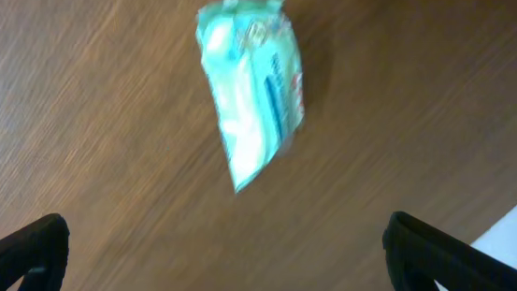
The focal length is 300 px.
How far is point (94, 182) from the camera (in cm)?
23.9
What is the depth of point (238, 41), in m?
0.171
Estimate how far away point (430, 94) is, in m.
0.284
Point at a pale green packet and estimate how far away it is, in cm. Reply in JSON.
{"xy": [251, 85], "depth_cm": 18.4}
